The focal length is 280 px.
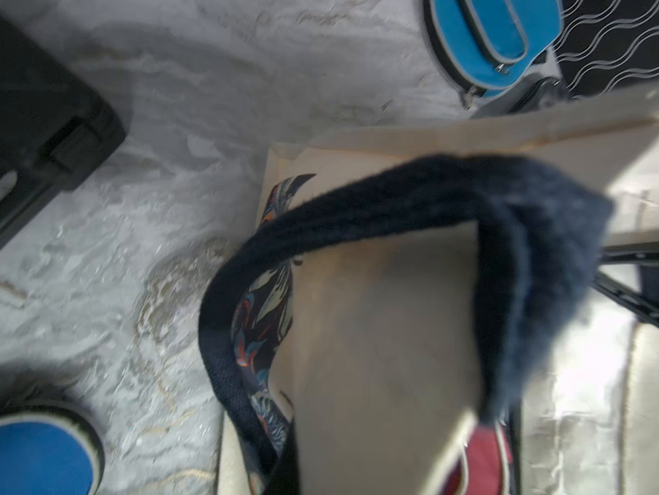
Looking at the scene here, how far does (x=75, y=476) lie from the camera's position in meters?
0.195

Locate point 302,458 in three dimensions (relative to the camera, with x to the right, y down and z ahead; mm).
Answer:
(-6, 43, 62)

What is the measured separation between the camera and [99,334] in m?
0.235

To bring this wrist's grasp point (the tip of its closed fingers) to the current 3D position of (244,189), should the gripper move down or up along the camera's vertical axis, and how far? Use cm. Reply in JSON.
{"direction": "up", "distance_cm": 10.4}

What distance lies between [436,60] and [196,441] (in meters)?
0.521

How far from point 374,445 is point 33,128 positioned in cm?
25.8

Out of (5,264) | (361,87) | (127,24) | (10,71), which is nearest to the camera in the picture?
(10,71)

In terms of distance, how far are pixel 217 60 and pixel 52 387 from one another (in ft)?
1.022

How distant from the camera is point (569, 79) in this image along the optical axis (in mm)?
542

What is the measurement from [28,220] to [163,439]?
0.196 metres

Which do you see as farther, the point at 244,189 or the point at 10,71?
the point at 244,189

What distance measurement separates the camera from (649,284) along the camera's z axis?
0.185 metres

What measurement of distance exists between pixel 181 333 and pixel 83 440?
0.087 meters

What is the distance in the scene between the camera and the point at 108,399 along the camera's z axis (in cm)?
23.5

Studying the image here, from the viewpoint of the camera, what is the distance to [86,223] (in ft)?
0.772

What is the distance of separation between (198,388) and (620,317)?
340 mm

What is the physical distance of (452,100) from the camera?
398 millimetres

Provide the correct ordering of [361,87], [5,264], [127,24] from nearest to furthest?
1. [5,264]
2. [127,24]
3. [361,87]

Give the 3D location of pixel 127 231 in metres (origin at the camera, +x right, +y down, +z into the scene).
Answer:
(-0.180, -0.014, 0.246)

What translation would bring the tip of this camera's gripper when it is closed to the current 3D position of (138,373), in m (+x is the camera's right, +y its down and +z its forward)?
(-0.165, 0.054, 0.146)

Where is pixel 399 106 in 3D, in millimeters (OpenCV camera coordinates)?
(93, -177, 363)

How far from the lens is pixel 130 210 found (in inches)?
9.74

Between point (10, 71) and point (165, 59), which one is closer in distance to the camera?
point (10, 71)

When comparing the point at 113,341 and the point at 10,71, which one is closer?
the point at 10,71

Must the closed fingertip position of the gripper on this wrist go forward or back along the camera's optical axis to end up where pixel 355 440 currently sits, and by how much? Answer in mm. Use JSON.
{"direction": "back", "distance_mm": 41}

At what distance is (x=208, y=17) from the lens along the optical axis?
0.283 m

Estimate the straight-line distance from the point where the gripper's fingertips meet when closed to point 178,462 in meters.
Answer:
0.240
